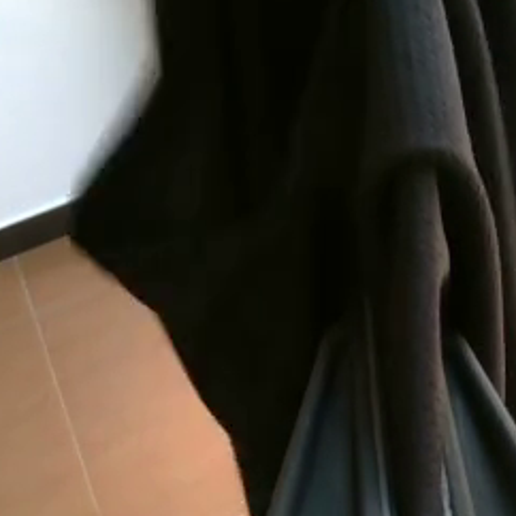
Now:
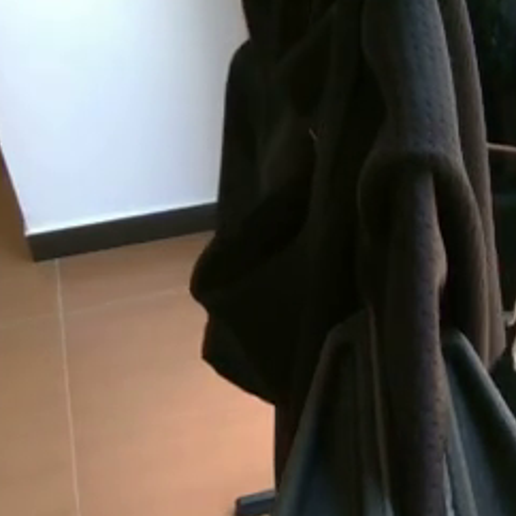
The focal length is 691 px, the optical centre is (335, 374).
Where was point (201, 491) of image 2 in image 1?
[217, 474]
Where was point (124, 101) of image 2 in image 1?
[45, 73]
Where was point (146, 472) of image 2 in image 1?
[158, 464]
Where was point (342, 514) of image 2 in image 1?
on the gripper
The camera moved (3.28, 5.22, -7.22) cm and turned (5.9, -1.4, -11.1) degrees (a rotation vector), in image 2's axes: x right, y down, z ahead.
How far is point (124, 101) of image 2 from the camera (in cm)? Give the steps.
Same point in image 1: (45, 73)
Lens distortion: too large to triangulate
Depth by eye ≈ 194.6 cm
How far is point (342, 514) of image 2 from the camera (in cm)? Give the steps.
Same point in image 1: it moves with the camera, so can't triangulate
Depth by eye ≈ 9.3 cm
